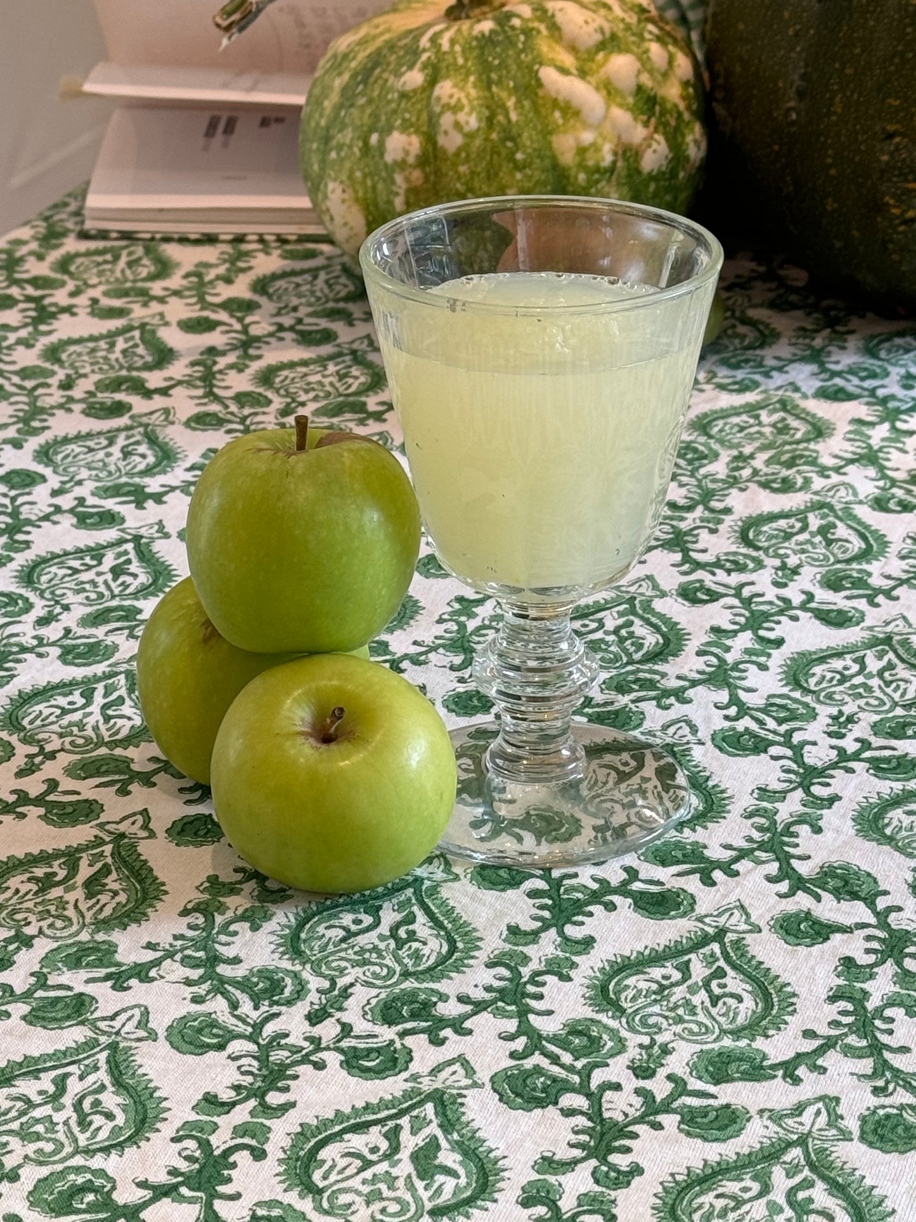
**What's the z-distance of the green apple at [333, 773] from the camera in centimetres?**
52.0

**How long is the glass goblet please in centimetres?**
16.6

**Judging by the image, how wide do you think the green apple at [333, 773] is in centimetres?**
5.8

**What's the straight distance from the green apple at [333, 773] over to the glass goblet at [541, 479] in centimetres?**
8.8

